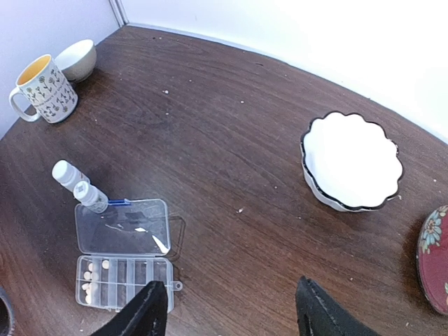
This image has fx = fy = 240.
end effector aim correction toward the mug - 13.0 inches left, then 3.7 inches up.
the scalloped white bowl at (352, 166) along-axis offset from the fingertips - 7.9 inches.
sideways alignment to the scalloped white bowl at (352, 166) - 6.5 inches right.
the mug camera range - 12.4 inches.
